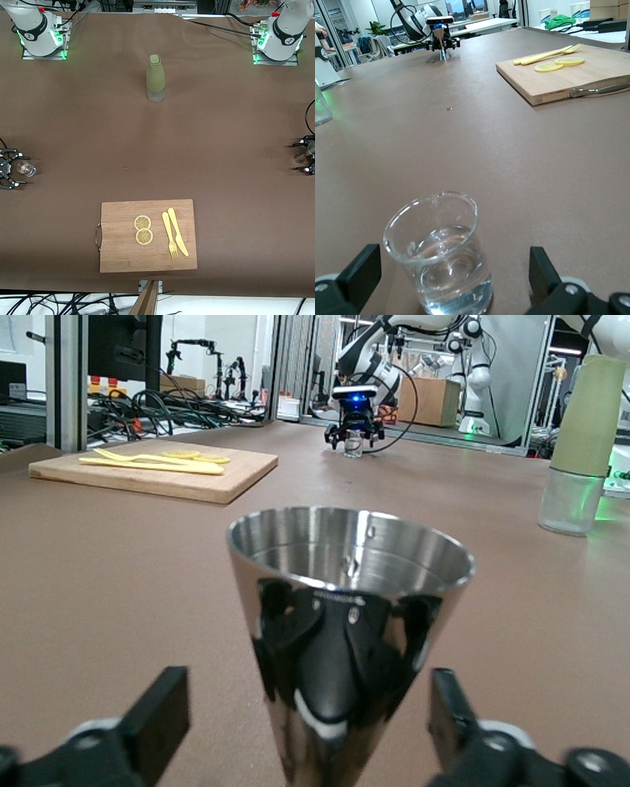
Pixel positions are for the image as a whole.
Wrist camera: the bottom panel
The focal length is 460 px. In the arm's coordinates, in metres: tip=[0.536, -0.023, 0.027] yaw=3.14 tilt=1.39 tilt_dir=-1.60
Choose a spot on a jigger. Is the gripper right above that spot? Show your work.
Jigger: pixel (348, 632)
Where the gripper would land: (300, 777)
Gap right in the picture ≈ 0.004 m
Gap up in the picture ≈ -0.081 m (measured parallel to the ground, though from here the point appears above the landing spot)
Picture right, in the arm's axes = (cos(yaw), sin(yaw)) = (cos(3.14), sin(3.14)) = (-1.000, 0.002)
Picture up, in the arm's axes = (-sin(yaw), cos(yaw)) = (-0.002, -1.000)
Move = gap right × picture right + gap up × picture up = 0.004 × (-1.000, 0.002) + (-0.081) × (-0.002, -1.000) = (-0.004, 0.081) m
Target = tip + move = (0.536, -0.023) + (-0.004, 0.081) = (0.532, 0.058) m
Length of the move = √((-0.004)² + 0.081²) = 0.081 m
Lined up (within 0.02 m)? 0.081 ≥ 0.02, so no
